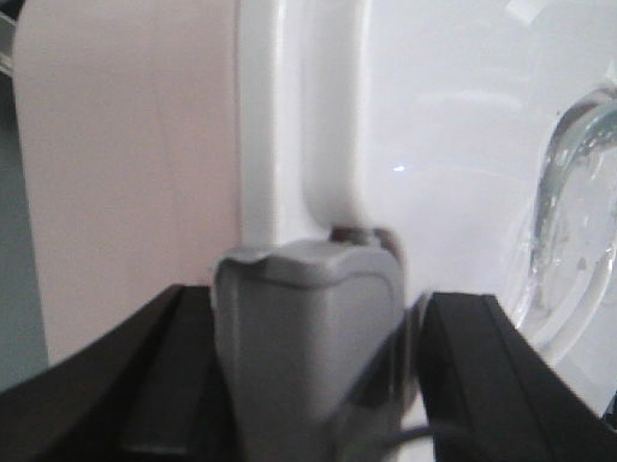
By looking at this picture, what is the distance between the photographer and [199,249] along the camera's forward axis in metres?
0.114

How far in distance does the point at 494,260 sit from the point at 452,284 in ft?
0.095

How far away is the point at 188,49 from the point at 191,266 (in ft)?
0.136

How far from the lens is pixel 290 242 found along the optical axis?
10.5cm

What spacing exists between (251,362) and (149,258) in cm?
3.9

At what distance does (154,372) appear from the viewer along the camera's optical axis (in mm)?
89

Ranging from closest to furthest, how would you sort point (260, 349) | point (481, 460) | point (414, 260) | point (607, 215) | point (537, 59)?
point (481, 460) → point (260, 349) → point (414, 260) → point (537, 59) → point (607, 215)

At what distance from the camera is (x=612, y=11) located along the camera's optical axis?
18.1 cm

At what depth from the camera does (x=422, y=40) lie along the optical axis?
0.364 ft

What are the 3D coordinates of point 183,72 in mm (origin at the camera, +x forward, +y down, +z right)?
(103, -28, -22)

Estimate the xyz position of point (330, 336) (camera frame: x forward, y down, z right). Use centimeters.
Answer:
(9.3, 1.6, 0.3)

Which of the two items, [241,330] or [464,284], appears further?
[464,284]

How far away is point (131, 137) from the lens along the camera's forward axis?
0.380 ft

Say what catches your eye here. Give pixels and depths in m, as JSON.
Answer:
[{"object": "grey end clip", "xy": [301, 424], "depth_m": 0.097}]

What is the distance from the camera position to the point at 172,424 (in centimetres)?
8.0

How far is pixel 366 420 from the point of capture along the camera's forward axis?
106mm

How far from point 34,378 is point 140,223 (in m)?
0.048

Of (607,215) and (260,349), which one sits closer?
(260,349)
